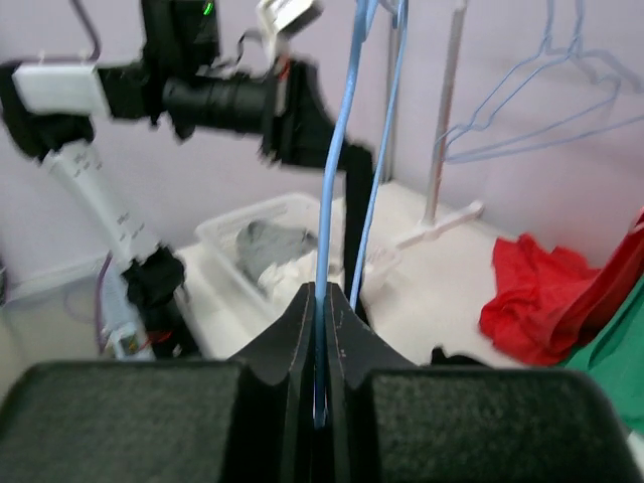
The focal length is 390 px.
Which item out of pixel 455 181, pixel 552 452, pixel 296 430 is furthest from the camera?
pixel 455 181

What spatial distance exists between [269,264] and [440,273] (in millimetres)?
348

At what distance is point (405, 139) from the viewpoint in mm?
1148

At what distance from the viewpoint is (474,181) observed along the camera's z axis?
993mm

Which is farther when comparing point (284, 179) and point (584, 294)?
point (284, 179)

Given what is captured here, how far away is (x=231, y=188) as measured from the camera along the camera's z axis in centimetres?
97.8

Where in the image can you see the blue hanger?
(336, 147)

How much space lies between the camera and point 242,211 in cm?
82.6

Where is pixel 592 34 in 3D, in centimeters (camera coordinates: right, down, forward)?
(47.6, -37.5, 68.8)

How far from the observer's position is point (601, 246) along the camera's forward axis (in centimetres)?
78.4

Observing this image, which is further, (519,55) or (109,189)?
(519,55)

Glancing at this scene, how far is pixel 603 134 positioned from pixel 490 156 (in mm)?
243

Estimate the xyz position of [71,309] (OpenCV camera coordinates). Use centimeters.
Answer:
(-47.7, 11.9, 73.8)

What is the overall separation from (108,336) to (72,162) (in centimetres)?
30.3

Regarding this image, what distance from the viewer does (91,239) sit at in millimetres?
846

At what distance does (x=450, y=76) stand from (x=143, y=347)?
72.5cm

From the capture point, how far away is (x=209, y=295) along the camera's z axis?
0.760 metres

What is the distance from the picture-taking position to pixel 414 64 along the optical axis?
1035mm
